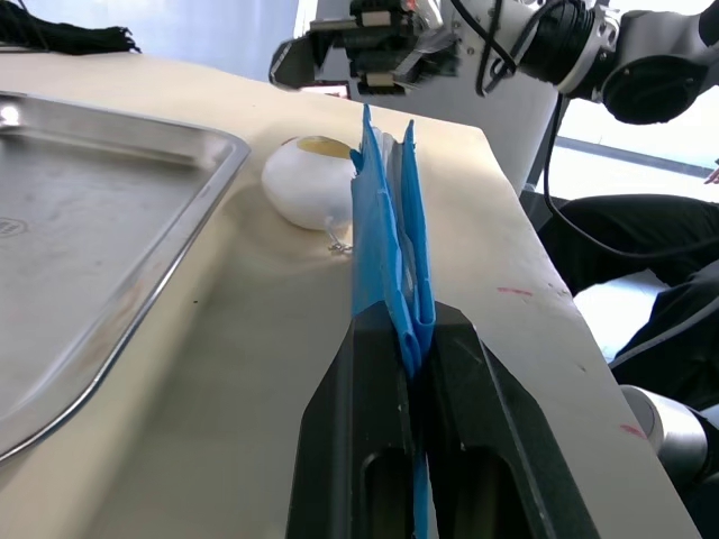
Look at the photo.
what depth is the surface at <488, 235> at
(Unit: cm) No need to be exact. About 32 centimeters.
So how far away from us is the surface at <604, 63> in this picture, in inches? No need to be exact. About 13 inches.
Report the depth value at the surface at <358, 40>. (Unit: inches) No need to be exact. 11 inches.
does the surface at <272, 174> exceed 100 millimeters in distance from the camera yep
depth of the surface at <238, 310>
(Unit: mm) The camera is 198 millimeters from the surface at <238, 310>.
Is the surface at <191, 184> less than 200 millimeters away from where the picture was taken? nope
